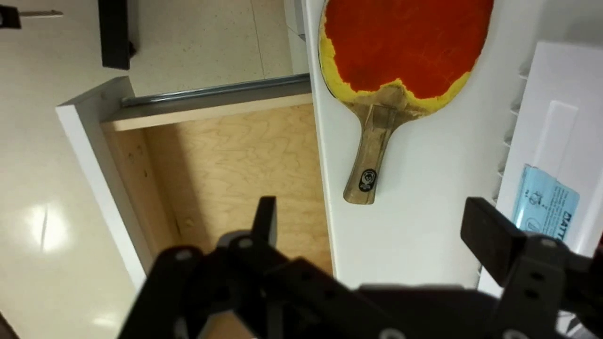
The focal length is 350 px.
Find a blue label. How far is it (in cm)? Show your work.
Position in the image: (543, 199)
Opposite edges: (517, 195), (575, 211)
Size in pixels = √((575 − 517)² + (211 − 195)²) = 60 px
Actual size ≈ 5.1 cm
Distance from the camera = focal length × actual size / size in pixels = 350 × 5.1 / 60 = 29.7 cm
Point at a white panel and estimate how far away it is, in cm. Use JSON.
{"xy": [560, 123], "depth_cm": 26.1}
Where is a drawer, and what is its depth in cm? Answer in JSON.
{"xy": [245, 155], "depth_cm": 51.4}
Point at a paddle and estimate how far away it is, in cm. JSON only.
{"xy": [391, 89], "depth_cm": 30.9}
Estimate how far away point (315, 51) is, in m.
0.300
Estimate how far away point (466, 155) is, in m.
0.367
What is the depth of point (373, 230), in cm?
39.7
